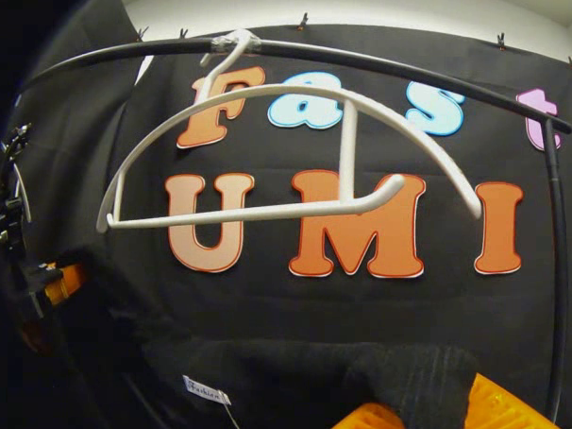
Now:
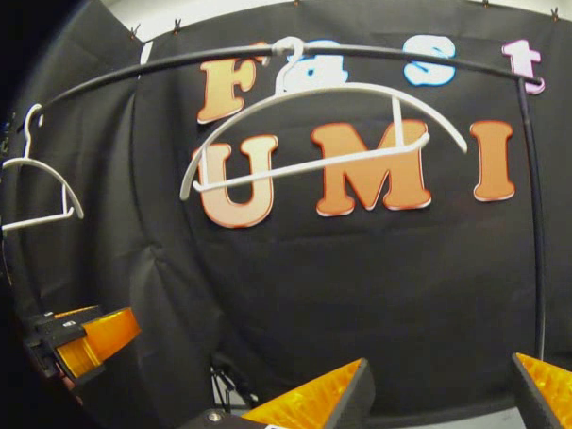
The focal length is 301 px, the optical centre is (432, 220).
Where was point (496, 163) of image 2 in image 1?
[502, 231]
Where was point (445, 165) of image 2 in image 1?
[443, 232]
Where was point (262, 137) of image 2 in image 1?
[239, 175]
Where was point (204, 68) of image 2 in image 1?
[195, 87]
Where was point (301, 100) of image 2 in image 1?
[286, 135]
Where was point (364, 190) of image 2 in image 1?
[346, 252]
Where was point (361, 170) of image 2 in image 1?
[344, 228]
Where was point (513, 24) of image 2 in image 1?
[529, 70]
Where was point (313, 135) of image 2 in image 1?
[294, 180]
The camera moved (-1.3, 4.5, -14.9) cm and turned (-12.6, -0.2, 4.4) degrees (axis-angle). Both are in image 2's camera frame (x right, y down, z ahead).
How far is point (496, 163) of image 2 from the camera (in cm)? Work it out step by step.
In image 1: (502, 231)
Lens distortion: too large to triangulate
Estimated depth: about 105.0 cm
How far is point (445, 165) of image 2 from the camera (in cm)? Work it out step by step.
In image 1: (443, 232)
Lens distortion: too large to triangulate
Estimated depth: about 100.7 cm
